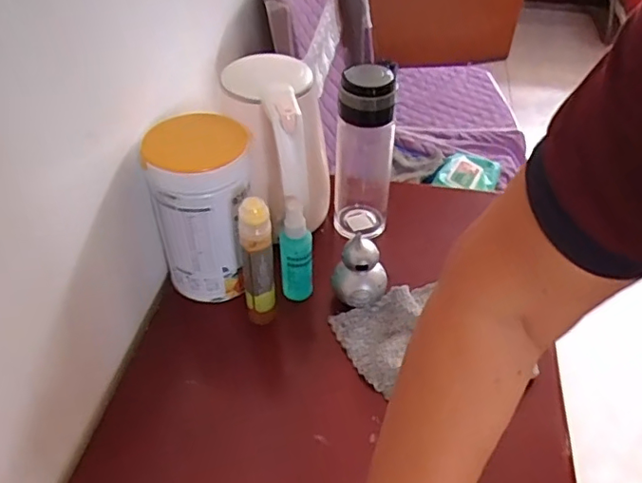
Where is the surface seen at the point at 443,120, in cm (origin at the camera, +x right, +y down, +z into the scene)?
(33.6, -33.3, 156.6)

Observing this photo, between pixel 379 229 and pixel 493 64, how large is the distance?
2.223m

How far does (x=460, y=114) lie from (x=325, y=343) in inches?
44.41

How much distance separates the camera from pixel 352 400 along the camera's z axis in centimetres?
57.7

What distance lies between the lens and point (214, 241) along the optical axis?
60.7 cm

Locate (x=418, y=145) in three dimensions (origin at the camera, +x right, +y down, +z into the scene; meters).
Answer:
(0.239, -0.234, 1.396)

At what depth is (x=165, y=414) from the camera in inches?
22.42

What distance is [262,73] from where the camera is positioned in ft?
2.090

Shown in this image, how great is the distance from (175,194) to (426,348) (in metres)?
0.314

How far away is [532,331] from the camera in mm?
343

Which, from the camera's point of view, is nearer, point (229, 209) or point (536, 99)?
point (229, 209)

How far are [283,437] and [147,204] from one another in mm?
283

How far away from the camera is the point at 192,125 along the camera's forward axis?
0.610 m

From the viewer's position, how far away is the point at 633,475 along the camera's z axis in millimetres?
1323

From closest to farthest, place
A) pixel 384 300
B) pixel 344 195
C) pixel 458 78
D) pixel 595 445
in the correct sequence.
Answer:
pixel 384 300 → pixel 344 195 → pixel 595 445 → pixel 458 78

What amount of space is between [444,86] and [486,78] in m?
0.154

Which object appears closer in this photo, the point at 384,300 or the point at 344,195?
the point at 384,300

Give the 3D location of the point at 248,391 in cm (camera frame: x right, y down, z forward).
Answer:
(-7.6, 15.6, 59.4)

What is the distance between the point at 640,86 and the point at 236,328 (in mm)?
501

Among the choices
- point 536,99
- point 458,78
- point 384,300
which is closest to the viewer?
point 384,300

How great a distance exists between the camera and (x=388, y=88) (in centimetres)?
61.6

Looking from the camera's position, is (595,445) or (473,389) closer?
(473,389)

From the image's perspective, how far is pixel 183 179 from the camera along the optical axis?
1.772 ft
